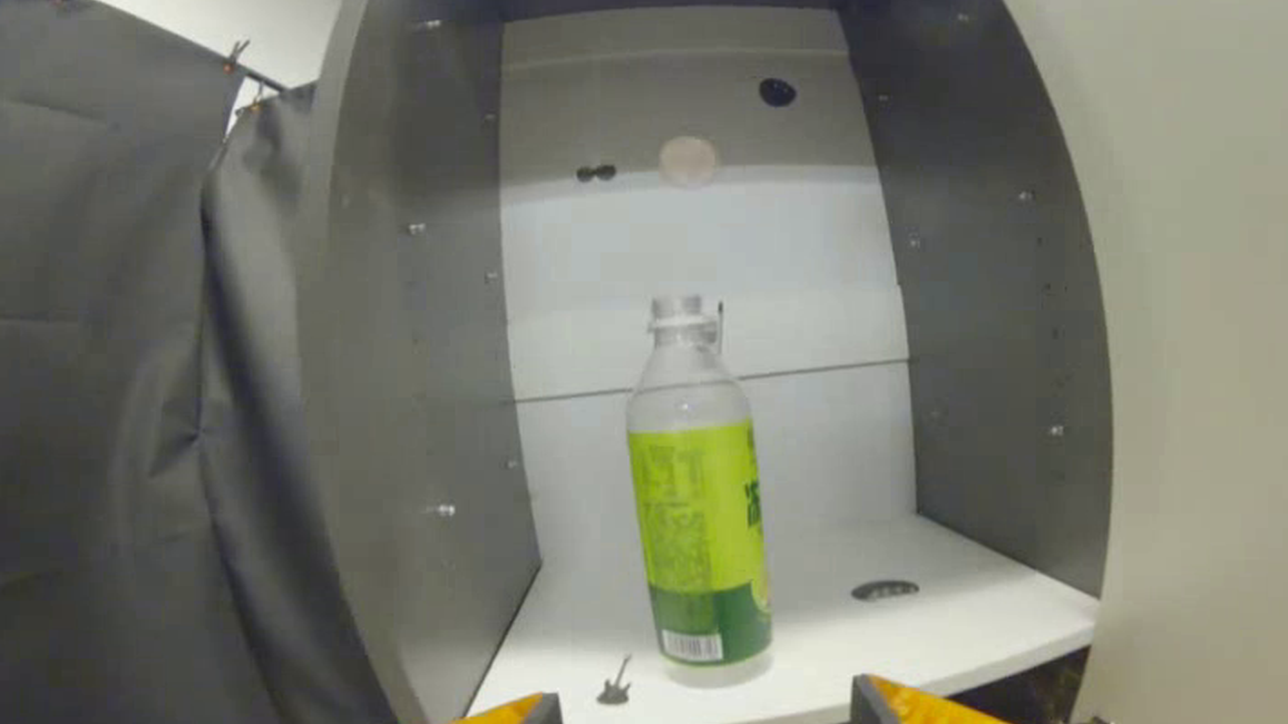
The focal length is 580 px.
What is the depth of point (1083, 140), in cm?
24.2
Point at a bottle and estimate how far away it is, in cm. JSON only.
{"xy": [699, 539], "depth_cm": 27.2}
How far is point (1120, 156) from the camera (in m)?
0.218
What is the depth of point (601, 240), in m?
0.524
